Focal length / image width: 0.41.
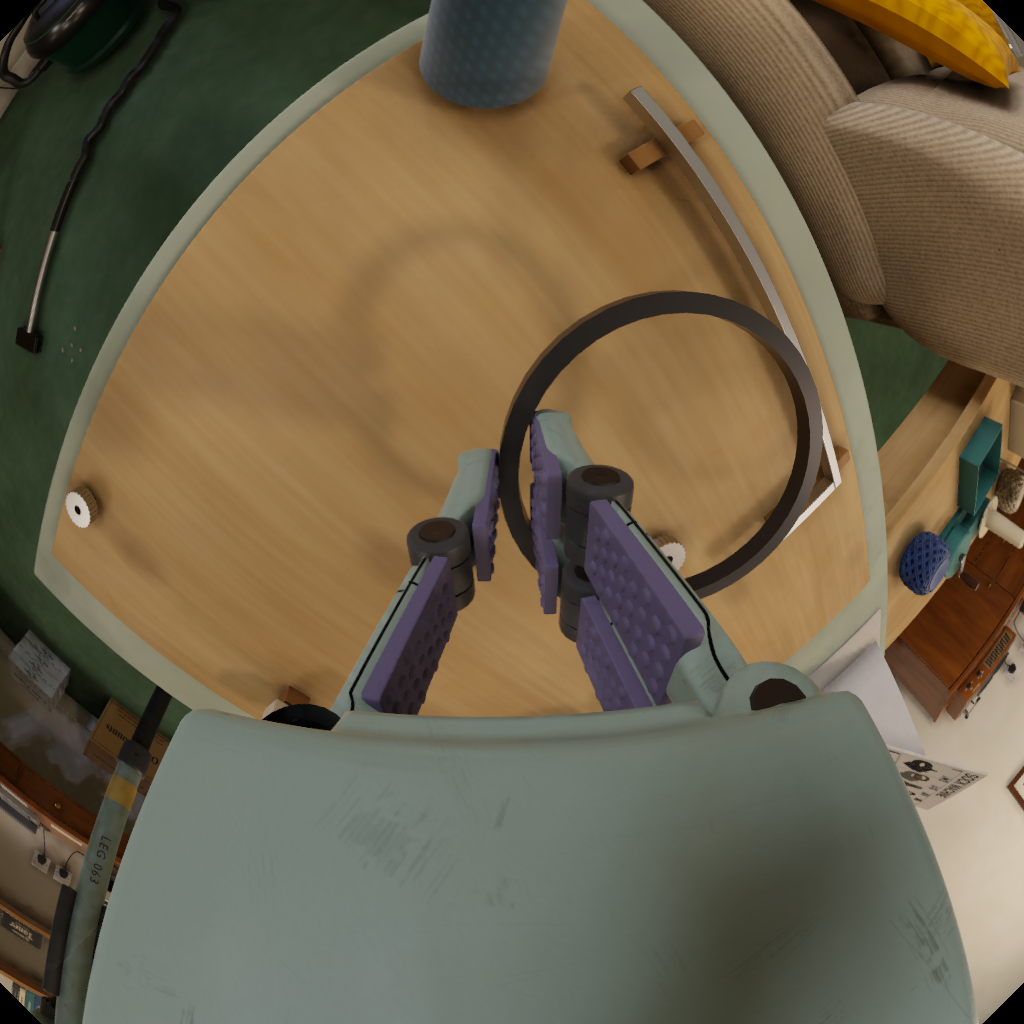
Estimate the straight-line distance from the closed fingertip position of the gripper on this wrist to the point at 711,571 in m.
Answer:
0.100

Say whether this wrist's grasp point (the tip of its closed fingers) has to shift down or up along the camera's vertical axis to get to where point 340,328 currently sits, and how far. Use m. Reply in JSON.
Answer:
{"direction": "up", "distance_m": 0.078}

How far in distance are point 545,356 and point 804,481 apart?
114mm

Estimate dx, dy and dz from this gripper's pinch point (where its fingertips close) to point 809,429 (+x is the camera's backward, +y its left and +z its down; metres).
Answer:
(0.003, -0.110, -0.026)

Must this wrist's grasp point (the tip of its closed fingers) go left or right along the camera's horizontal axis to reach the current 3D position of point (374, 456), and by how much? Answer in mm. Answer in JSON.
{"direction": "left", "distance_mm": 69}

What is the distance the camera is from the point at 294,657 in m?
0.247

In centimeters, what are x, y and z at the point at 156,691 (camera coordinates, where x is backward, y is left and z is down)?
(-47.3, 59.1, 29.8)

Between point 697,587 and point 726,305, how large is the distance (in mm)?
114

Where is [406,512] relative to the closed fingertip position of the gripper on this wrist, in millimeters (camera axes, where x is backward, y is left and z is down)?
(-83, 56, 5)

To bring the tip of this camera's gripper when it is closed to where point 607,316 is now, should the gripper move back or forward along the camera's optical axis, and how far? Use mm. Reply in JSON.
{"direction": "back", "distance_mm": 20}

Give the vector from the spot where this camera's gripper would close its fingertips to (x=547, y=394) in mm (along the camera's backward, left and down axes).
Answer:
(-67, -16, -52)

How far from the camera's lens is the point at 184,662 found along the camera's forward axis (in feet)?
0.776

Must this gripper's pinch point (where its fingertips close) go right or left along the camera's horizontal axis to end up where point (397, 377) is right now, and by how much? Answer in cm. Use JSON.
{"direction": "left", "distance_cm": 5.4}

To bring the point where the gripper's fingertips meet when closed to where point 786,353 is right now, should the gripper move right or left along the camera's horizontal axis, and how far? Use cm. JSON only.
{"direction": "right", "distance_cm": 9.1}

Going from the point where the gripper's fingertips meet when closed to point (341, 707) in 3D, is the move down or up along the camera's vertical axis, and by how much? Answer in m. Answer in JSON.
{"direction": "down", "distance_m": 0.037}

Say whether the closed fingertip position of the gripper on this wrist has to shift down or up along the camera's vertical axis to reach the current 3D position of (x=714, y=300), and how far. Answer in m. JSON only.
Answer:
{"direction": "up", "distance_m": 0.059}

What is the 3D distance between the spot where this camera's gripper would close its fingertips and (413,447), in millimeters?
88

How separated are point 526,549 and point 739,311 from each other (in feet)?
0.363

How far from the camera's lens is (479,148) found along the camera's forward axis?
0.455 feet

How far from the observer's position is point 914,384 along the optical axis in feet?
3.703
